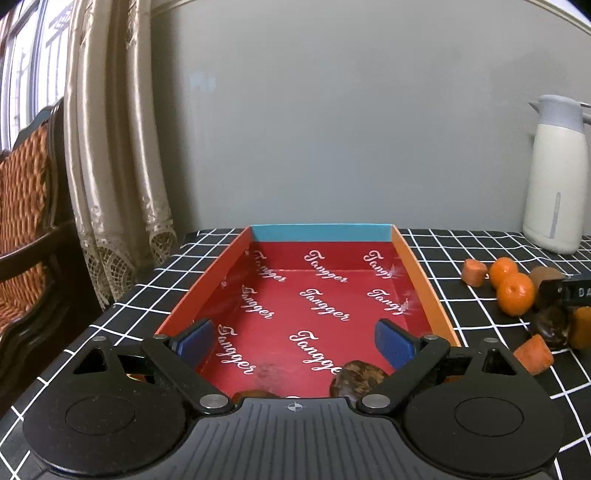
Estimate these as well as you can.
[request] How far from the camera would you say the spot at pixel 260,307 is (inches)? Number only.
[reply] 10.6
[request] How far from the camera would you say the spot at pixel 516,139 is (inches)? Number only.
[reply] 14.5
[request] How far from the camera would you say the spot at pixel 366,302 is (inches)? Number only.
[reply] 10.3
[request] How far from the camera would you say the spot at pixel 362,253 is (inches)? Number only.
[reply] 12.4
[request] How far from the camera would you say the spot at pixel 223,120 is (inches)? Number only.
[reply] 19.1
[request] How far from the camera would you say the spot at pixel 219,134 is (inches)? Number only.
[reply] 19.6
